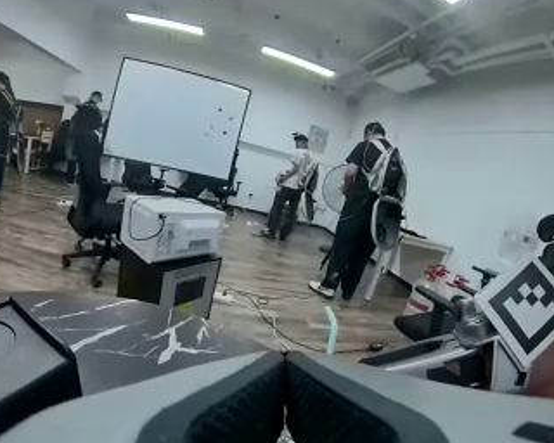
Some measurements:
The estimated depth of the point at (411, 125) from the camera is 3.74 m.
In this image, the depth of the point at (450, 215) is roughly 2.78 m.
The direct distance between the point at (289, 97) and the point at (283, 90) works out to 0.20 m.
From the camera's viewpoint, the closer of the point at (120, 121) and the point at (289, 97) is the point at (120, 121).
In this photo, of the point at (283, 90) and the point at (260, 296), the more distant one is the point at (283, 90).
In this image, the depth of the point at (191, 47) is roughly 4.38 m.
